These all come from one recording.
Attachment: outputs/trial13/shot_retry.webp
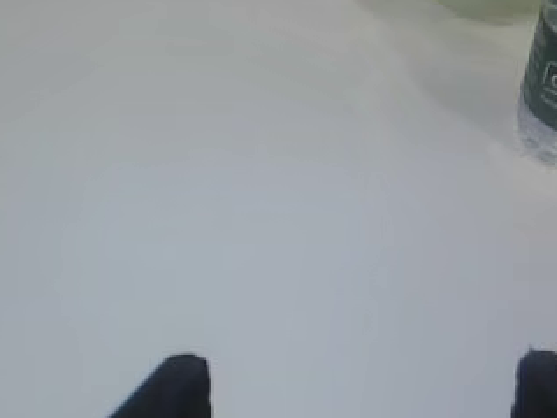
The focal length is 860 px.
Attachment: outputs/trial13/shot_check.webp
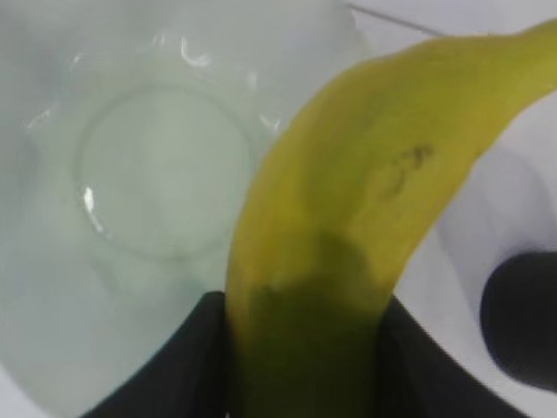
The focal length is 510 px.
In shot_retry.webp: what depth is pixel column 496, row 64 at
Approximately 503 millimeters
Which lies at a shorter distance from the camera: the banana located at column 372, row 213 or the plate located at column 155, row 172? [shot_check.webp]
The banana
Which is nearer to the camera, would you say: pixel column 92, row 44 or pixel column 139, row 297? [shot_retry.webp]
Pixel column 139, row 297
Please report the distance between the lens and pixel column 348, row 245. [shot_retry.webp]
Approximately 431 millimeters
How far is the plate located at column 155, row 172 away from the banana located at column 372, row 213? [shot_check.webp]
Approximately 199 millimeters
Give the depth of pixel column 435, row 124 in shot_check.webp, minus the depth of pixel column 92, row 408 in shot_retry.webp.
-299 millimeters
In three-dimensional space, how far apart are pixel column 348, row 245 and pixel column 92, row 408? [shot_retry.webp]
Approximately 141 millimeters
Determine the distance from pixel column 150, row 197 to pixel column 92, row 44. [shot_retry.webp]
Approximately 128 millimeters
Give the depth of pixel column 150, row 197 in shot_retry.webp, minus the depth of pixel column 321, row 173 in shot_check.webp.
370 millimeters
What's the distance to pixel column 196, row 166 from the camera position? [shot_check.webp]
Approximately 273 millimeters
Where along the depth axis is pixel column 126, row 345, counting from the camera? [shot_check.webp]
Approximately 254 millimeters
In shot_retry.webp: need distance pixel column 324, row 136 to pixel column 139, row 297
Approximately 136 millimeters
